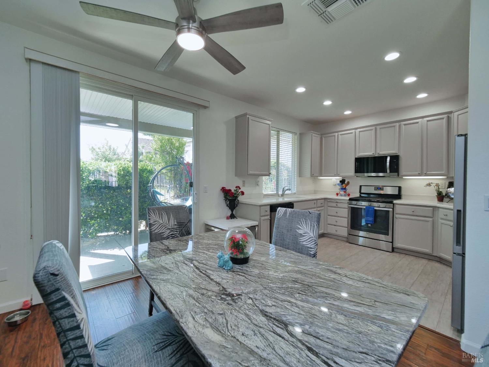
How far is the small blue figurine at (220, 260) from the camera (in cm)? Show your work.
Endpoints: (220, 250), (220, 267)
Actual span ≈ 10.7 cm
Span in pixels = 267 − 250 = 17 px
Focal length ≈ 200 px
Depth = focal length × actual span ÷ span in pixels = 200 × 10.7 ÷ 17 = 125.9 cm
